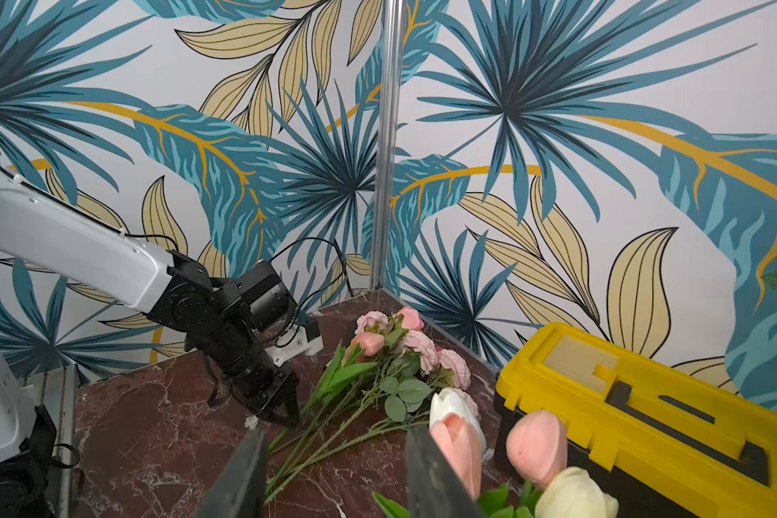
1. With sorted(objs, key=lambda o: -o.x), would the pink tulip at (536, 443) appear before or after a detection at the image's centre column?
before
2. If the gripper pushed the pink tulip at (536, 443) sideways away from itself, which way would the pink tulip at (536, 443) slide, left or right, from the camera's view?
right
